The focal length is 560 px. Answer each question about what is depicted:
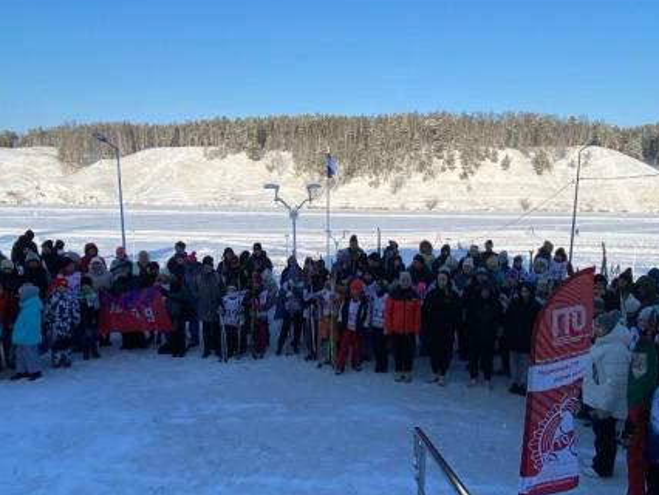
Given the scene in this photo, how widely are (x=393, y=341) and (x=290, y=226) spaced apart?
23.0 m

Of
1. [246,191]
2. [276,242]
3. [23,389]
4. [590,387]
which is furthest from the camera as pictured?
[246,191]

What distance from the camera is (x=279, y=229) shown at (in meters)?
29.8

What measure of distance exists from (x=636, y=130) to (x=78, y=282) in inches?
3300

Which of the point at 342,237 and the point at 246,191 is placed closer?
the point at 342,237

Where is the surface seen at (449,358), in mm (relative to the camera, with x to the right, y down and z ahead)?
(1791, 1654, 8203)

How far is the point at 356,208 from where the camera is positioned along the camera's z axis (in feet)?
159

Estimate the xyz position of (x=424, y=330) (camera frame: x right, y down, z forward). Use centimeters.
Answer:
(142, 124, 821)

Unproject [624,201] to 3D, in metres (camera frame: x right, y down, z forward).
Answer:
(27.36, -4.21, 51.42)

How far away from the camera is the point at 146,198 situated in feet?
198

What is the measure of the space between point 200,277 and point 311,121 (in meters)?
68.0

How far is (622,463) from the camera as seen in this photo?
577 cm

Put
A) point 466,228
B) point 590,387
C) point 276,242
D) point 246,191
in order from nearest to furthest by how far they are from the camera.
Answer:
point 590,387
point 276,242
point 466,228
point 246,191

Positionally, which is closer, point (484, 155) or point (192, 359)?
point (192, 359)

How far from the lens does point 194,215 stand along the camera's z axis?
38475mm

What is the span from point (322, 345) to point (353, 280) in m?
1.42

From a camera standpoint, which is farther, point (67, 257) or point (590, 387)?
point (67, 257)

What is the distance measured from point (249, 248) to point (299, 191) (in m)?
40.0

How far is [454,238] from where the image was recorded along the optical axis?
85.6 feet

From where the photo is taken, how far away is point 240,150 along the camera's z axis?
75.1m

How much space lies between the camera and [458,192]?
2241 inches

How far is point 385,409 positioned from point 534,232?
23.0 metres

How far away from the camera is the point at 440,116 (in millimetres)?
70633
